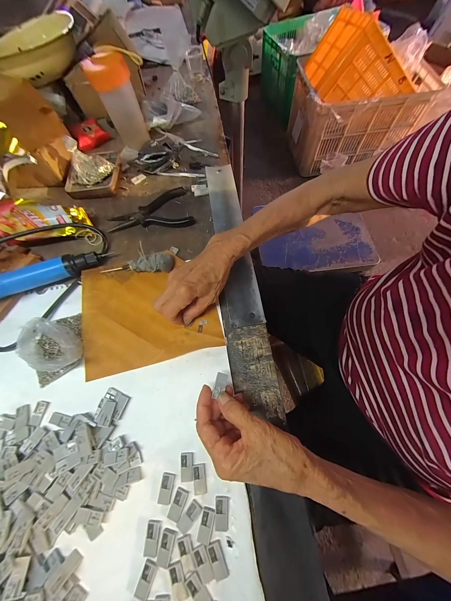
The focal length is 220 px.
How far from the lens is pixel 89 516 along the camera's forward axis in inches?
9.22

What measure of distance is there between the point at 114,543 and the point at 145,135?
673 mm

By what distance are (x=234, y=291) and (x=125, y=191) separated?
0.318 meters

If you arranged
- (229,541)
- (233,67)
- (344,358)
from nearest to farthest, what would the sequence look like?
(229,541), (344,358), (233,67)

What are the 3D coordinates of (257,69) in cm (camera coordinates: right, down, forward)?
(27.2, -198.2, 187.7)

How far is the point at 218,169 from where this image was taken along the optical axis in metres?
0.444

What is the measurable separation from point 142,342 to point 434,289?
13.50 inches

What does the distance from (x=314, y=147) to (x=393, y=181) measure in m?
1.225

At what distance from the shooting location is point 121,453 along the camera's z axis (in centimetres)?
25.3

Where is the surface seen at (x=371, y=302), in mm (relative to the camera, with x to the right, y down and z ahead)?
(189, 3, 285)

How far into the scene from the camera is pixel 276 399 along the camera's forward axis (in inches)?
10.86

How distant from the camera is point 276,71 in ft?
4.752

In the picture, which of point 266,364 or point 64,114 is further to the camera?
point 64,114

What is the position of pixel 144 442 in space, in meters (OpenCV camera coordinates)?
(-0.098, 0.171, 0.264)

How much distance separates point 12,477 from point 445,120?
0.562m

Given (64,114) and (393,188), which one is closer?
(393,188)

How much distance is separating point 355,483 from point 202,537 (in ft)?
0.541

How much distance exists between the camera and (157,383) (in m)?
0.288

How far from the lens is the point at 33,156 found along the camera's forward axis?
1.279 ft

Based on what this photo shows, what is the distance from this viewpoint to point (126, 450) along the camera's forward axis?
25.3 centimetres

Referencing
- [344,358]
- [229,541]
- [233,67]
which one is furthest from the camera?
[233,67]

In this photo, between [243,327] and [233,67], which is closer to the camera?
[243,327]

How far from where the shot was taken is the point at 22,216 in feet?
1.121
